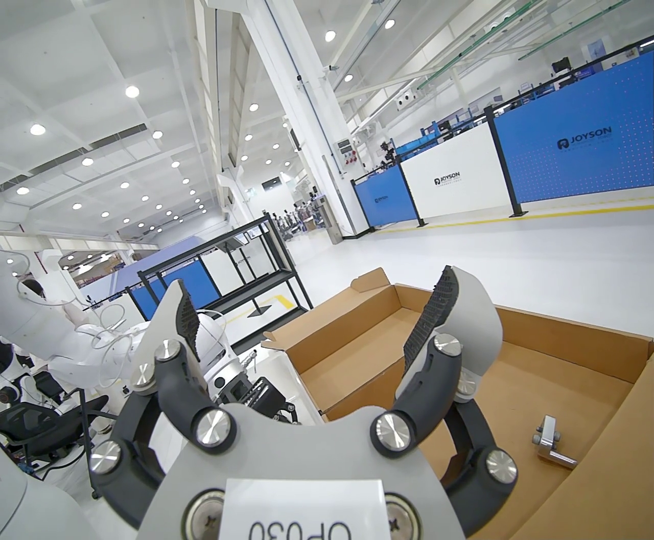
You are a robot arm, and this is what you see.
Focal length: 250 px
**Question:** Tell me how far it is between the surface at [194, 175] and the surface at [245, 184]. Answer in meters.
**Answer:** 1.341 meters

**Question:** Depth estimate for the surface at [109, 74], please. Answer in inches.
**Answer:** 118.0 inches

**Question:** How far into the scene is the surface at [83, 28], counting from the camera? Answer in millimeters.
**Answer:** 2312 millimeters

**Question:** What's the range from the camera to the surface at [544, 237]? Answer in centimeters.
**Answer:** 193.9 centimeters

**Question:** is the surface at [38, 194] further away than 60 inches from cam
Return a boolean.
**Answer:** true

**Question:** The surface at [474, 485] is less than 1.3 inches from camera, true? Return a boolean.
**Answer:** false

